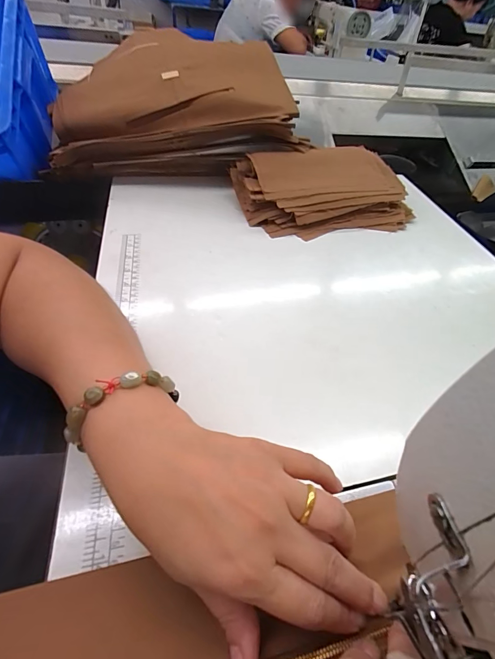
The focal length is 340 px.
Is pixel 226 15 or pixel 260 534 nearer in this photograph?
pixel 260 534

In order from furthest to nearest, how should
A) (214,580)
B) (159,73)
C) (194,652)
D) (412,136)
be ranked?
(412,136) → (159,73) → (194,652) → (214,580)

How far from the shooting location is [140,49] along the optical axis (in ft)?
1.852

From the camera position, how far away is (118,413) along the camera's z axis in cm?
21.6

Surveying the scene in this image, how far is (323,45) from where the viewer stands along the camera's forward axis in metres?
1.626

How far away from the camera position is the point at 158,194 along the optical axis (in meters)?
0.518

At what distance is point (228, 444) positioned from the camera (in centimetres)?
21.4

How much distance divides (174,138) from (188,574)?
1.678 feet

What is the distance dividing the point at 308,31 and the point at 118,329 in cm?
218.0

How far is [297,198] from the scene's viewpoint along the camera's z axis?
471 millimetres

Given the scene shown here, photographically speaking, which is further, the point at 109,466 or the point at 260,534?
the point at 109,466

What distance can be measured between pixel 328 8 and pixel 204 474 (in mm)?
2088

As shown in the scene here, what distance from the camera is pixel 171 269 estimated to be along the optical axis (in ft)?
1.646

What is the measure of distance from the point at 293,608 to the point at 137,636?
0.295 feet

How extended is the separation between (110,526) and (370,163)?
0.561 m

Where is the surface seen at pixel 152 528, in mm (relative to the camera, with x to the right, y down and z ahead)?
(-48, 101, 186)

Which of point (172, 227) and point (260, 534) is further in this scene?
point (172, 227)

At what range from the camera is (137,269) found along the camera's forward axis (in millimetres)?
409

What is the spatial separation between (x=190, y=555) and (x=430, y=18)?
2619mm

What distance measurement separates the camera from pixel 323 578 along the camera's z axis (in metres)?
0.188

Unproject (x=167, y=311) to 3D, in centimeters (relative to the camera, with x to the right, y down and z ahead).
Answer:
(-12.1, -3.1, 53.2)

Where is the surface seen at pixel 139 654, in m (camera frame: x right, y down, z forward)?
(-0.056, 0.170, 0.197)

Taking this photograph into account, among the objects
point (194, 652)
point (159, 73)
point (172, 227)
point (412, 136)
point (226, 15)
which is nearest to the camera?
point (194, 652)
